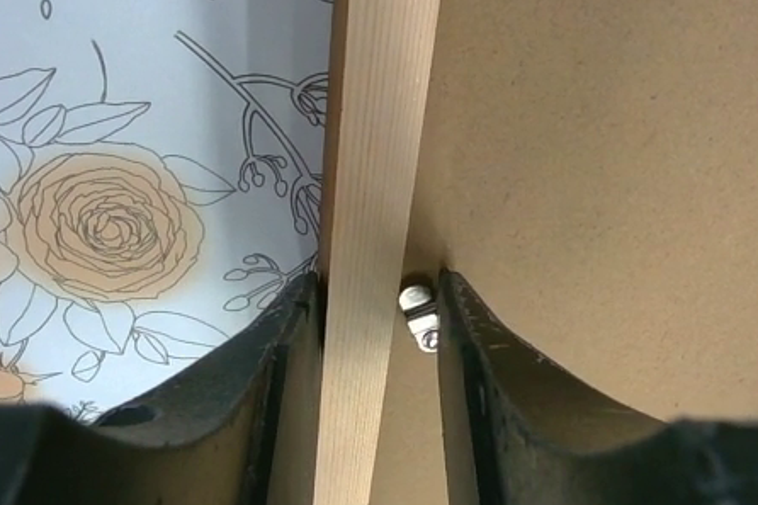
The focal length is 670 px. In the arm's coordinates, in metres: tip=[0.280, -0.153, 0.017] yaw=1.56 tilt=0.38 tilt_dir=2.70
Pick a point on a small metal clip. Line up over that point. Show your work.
Small metal clip: pixel (415, 298)
Going straight down, the gripper lands at: (376, 293)
Offset right in the picture ≈ 0.010 m
Offset up in the picture ≈ -0.005 m
Picture right, in the arm's axes = (cos(yaw), sin(yaw)) = (cos(1.56), sin(1.56)) = (0.011, 1.000)
Picture up, in the arm's axes = (-sin(yaw), cos(yaw)) = (-1.000, 0.011)
Move = offset right × picture right + offset up × picture up = 0.010 × (0.011, 1.000) + (-0.005) × (-1.000, 0.011) = (0.005, 0.010) m
Target = tip + move = (0.280, -0.153) + (0.005, 0.010) = (0.285, -0.143) m
Length of the move = √(0.005² + 0.010²) = 0.011 m
Lined up to begin with (within 0.02 m)? 0.011 < 0.02, so yes
